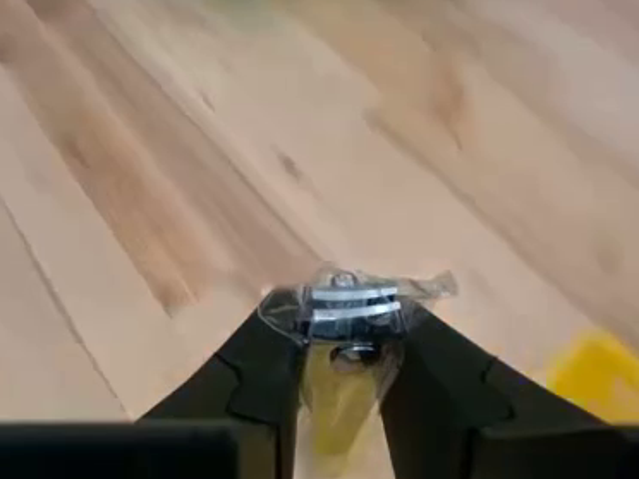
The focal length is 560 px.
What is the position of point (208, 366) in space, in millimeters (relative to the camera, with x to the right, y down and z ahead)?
(-15, 17, 73)

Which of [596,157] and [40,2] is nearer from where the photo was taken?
[596,157]

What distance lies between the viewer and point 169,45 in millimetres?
372

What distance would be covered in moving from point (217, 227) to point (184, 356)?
0.237 feet

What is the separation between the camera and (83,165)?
33.8 centimetres

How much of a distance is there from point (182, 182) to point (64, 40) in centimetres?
16.7

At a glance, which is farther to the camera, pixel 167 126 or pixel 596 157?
pixel 167 126

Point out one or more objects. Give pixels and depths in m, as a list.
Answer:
- thin silvery tube (349, 304): 0.096 m

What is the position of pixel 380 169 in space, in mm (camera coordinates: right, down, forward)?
(33, -39, 311)

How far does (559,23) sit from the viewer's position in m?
0.336

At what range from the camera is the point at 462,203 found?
296mm

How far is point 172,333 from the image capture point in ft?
0.937

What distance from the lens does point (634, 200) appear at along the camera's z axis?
0.285 meters

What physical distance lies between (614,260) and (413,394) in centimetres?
23.2

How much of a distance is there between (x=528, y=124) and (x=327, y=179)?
114 millimetres

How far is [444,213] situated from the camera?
0.967 feet

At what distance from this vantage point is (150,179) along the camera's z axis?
0.328 meters

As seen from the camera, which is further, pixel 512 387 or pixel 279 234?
pixel 279 234
